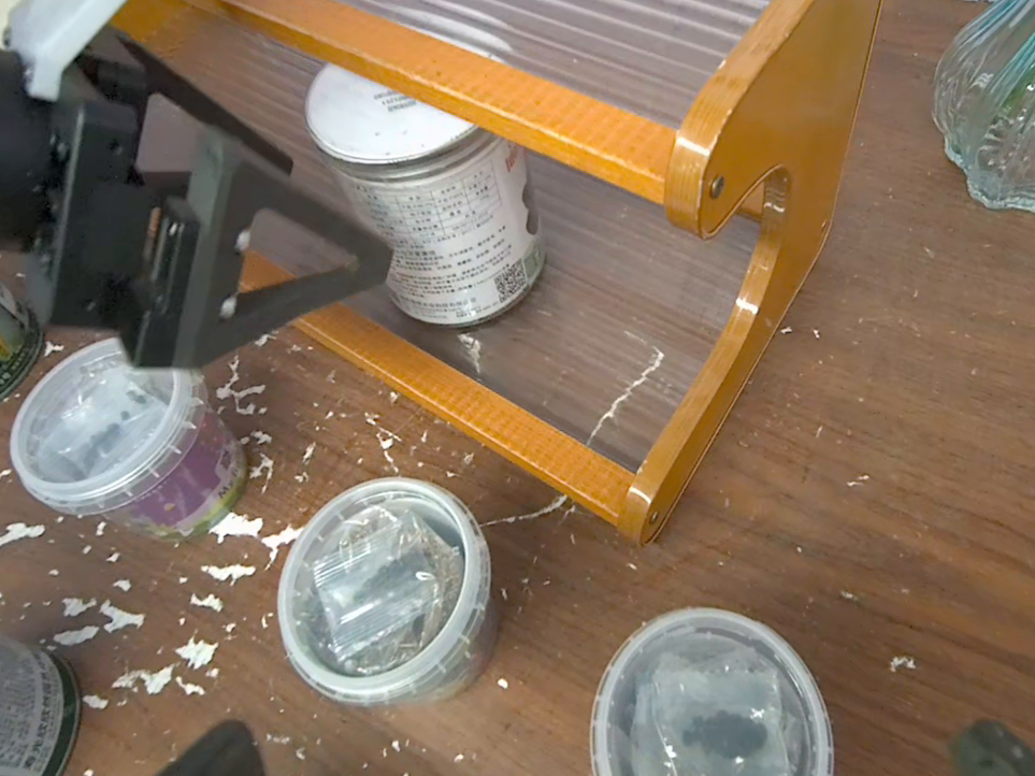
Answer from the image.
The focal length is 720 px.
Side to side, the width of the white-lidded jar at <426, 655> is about 7.0 centimetres.
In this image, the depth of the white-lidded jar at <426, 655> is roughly 22.4 centimetres.
